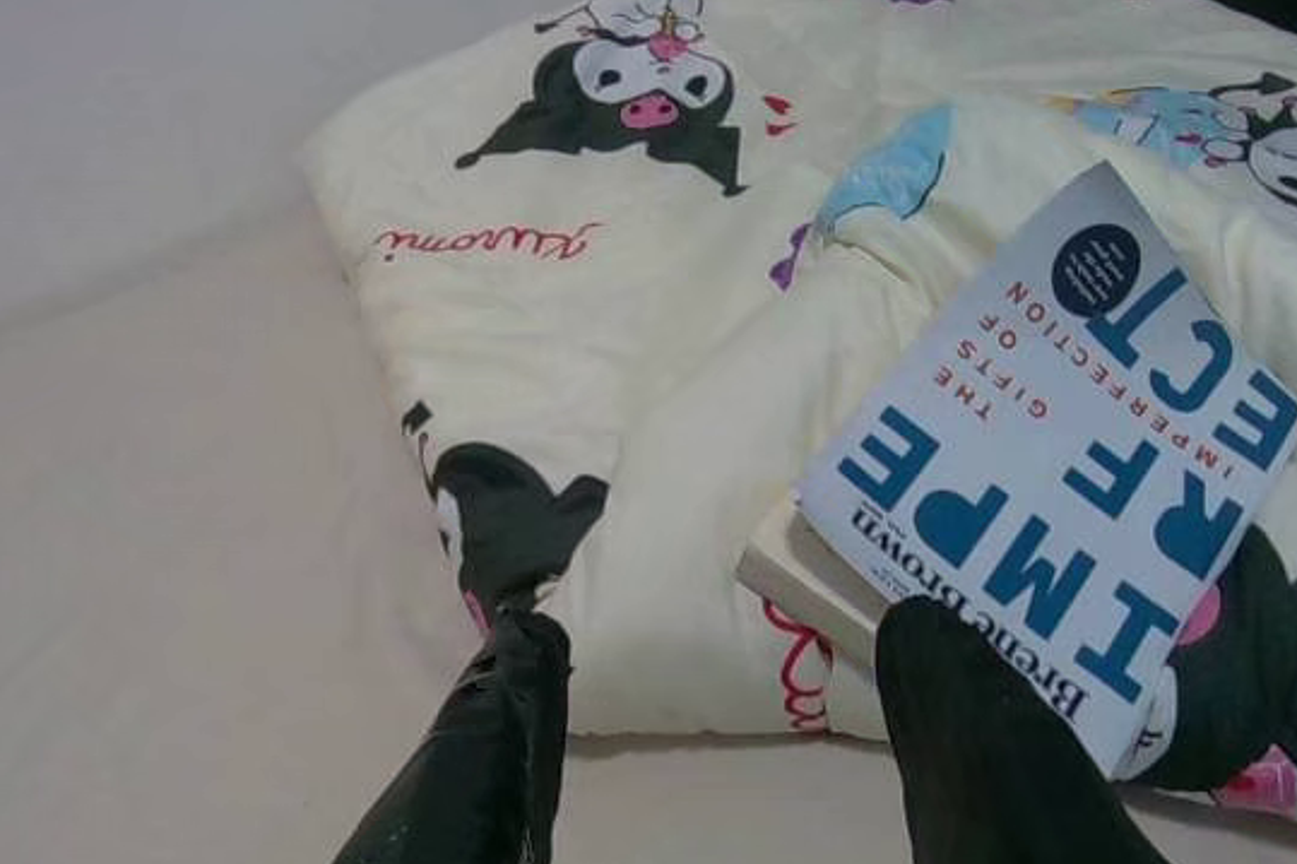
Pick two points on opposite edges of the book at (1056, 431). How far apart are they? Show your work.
Real span ≈ 13.6 cm
Edges: (930, 326), (1219, 569)
Span in the image = √((1219 - 930)² + (569 - 326)²) = 378 px
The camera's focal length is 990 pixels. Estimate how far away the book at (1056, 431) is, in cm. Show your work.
Distance from the camera = focal length × real span / span in the image = 990 × 13.6 / 378 = 35.6 cm
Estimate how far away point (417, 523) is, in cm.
55.8
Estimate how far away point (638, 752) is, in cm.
43.2
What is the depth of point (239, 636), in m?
0.533
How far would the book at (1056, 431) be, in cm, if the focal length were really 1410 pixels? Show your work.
Distance from the camera = focal length × real span / span in the image = 1410 × 13.6 / 378 = 50.7 cm
